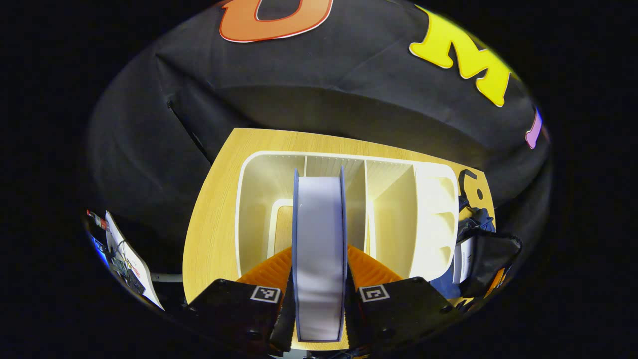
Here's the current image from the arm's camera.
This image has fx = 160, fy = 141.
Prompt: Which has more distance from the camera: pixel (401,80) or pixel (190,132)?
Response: Pixel (190,132)

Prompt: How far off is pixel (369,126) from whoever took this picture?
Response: 39.9 cm

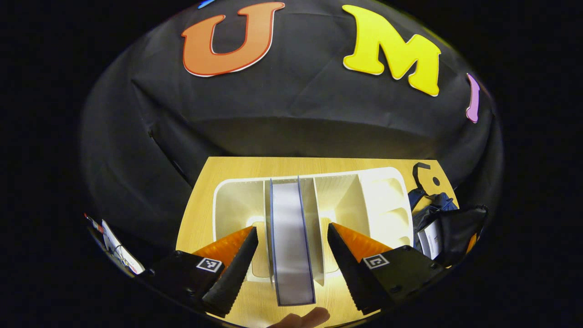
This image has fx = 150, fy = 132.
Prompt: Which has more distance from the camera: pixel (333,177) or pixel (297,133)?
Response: Pixel (297,133)

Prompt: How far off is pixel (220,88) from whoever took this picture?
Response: 29.5 cm

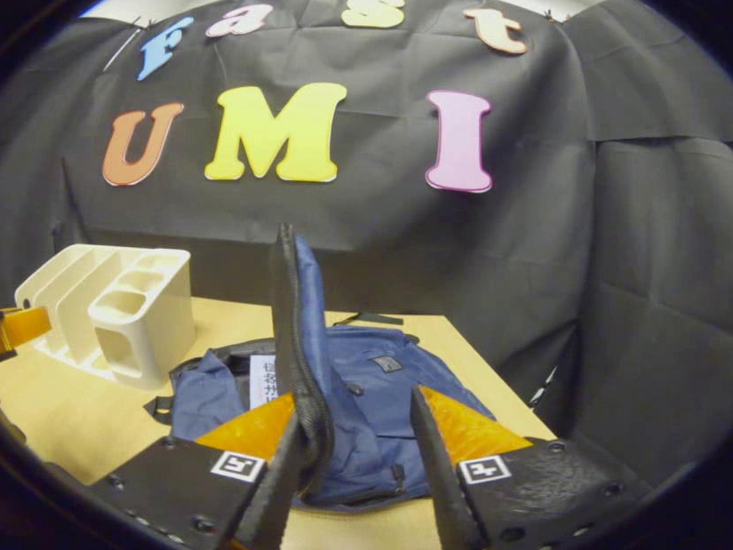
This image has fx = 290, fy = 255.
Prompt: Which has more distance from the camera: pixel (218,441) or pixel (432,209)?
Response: Pixel (432,209)

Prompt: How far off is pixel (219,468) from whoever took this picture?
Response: 5.8 cm

